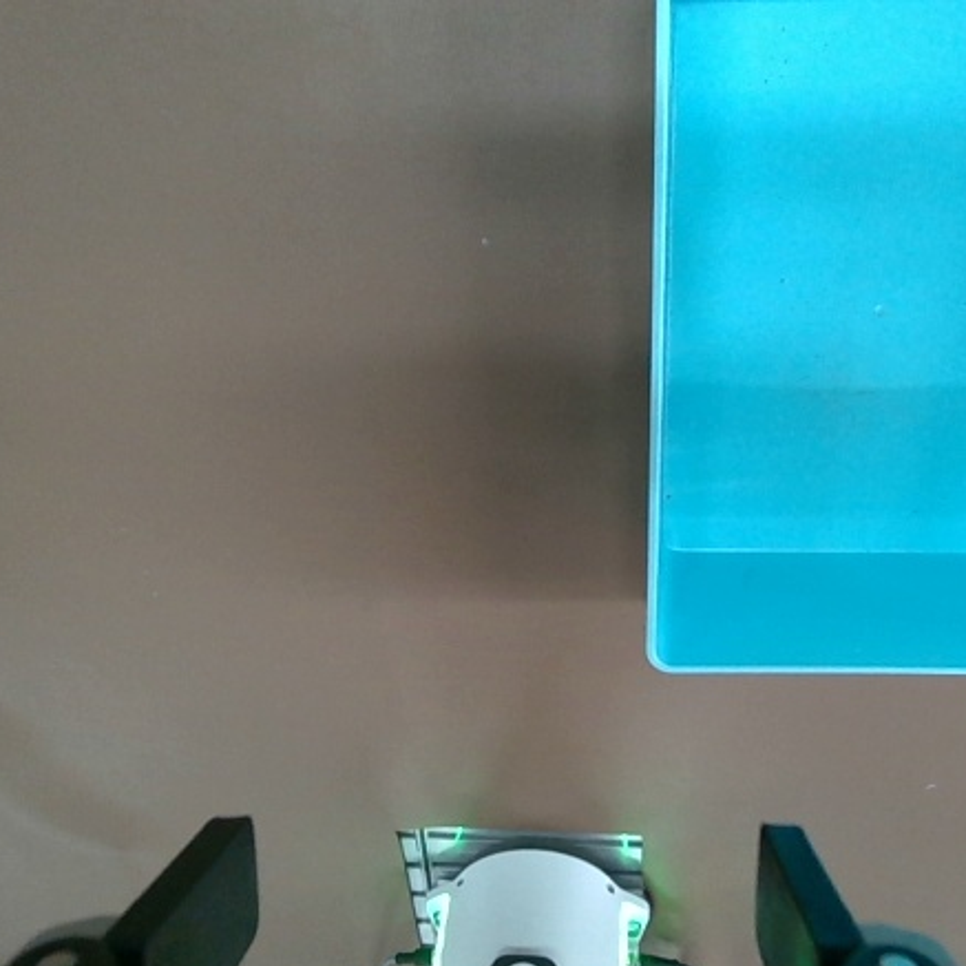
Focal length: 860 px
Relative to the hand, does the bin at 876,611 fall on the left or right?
right
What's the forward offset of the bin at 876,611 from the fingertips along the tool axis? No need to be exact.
0.31m
